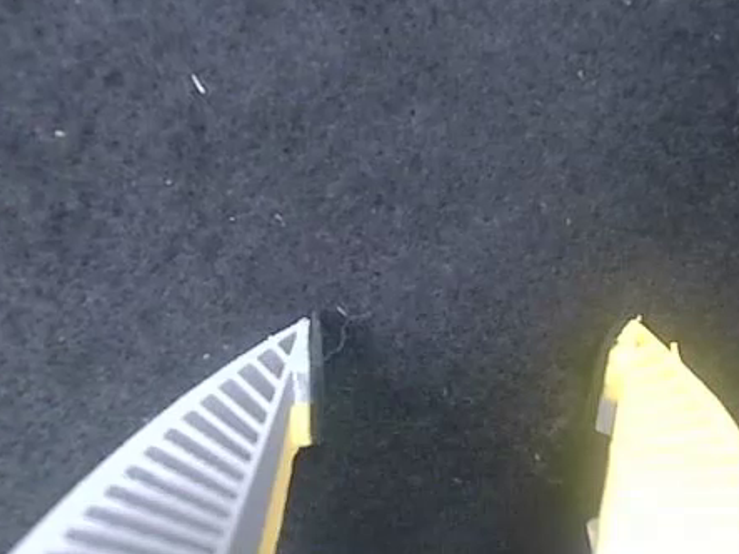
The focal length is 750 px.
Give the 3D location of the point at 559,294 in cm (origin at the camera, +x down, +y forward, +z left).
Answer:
(0.3, 12.8, -3.3)

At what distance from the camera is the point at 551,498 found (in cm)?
13.4

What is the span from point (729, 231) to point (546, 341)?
37 mm

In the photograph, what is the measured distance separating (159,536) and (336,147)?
0.065 metres

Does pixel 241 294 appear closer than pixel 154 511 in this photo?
No

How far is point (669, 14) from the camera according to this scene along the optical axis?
0.396ft

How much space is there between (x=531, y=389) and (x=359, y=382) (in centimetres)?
3.0

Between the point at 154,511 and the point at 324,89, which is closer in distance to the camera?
the point at 154,511

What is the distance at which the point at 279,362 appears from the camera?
112 millimetres

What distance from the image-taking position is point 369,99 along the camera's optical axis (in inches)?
4.79

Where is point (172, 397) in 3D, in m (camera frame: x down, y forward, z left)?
(0.020, 0.129, 0.033)

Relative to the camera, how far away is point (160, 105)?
121 millimetres

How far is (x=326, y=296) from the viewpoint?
12.7 centimetres

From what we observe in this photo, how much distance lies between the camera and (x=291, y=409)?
10.6 cm

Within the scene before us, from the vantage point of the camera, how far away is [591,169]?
125mm

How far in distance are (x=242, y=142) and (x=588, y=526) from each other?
8.7 cm

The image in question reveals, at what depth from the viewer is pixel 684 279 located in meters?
0.128

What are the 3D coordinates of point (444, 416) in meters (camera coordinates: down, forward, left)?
(0.024, 0.131, -0.013)

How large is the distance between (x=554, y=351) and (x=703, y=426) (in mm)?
34

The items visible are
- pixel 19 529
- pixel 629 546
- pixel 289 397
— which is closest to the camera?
pixel 629 546

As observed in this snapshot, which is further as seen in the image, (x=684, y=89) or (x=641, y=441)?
(x=684, y=89)

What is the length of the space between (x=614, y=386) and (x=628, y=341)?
0.037ft

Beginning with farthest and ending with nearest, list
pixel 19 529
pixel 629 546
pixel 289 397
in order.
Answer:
1. pixel 19 529
2. pixel 289 397
3. pixel 629 546
